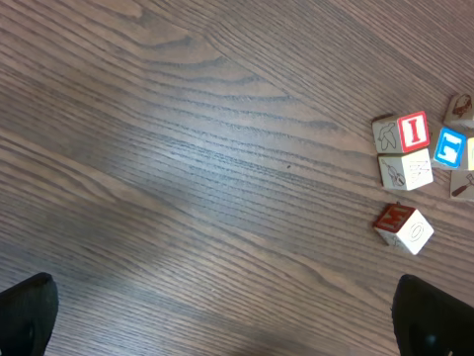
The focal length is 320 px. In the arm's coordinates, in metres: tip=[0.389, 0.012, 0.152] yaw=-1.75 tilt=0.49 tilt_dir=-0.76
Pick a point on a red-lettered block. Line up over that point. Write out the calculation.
Red-lettered block: pixel (402, 226)
Spot straight below the gripper: (161, 211)
Error right in the picture ≈ 0.202 m
Error up in the picture ≈ -0.015 m
Picture right, in the arm's axes = (cos(yaw), sin(yaw)) = (cos(-1.75), sin(-1.75)) = (-0.178, -0.984)
Picture up, in the arm's axes = (-sin(yaw), cos(yaw)) = (0.984, -0.178)
Move = error right · picture right + error up · picture up = 0.202 · (-0.178, -0.984) + (-0.015) · (0.984, -0.178) = (-0.051, -0.196) m
New position = tip + move = (0.389, 0.012) + (-0.051, -0.196) = (0.338, -0.184) m
Length of the move = √((-0.051)² + (-0.196)²) = 0.203 m
Already lined up (within 0.02 m)? 0.203 ≥ 0.02, so no
